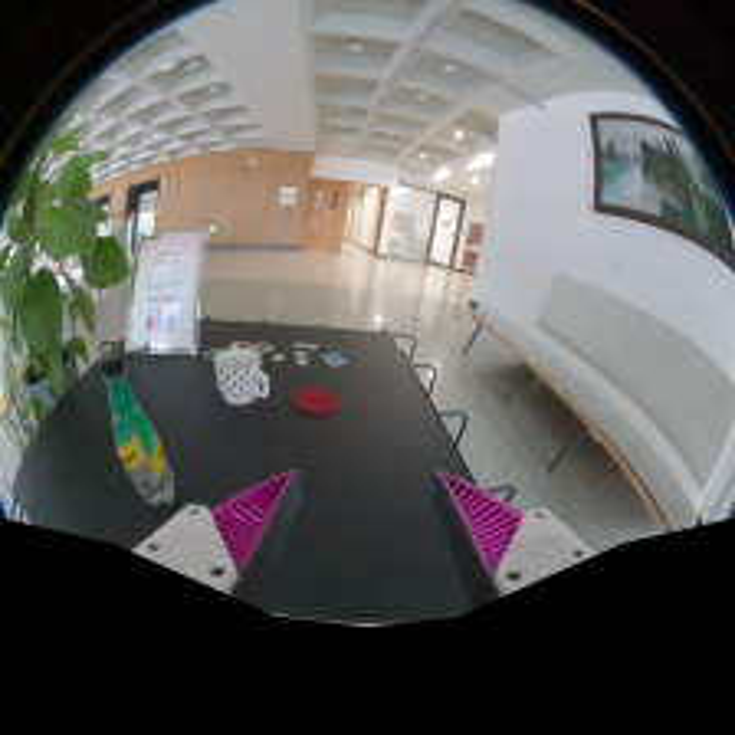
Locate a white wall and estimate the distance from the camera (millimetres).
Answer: column 579, row 247, 1647 mm
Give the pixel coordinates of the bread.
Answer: no bread in view
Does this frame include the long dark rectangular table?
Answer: yes
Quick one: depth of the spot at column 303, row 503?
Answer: 348 mm
